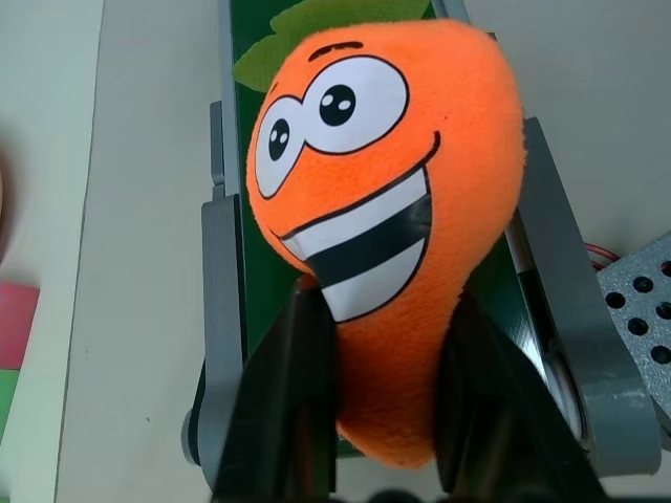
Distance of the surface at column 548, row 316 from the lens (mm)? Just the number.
107
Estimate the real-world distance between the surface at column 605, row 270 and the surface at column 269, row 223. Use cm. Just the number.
11.7
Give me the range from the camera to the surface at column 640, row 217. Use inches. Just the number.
6.6
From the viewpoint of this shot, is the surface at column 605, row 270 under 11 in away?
Yes.
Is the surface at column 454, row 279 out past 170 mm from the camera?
No.
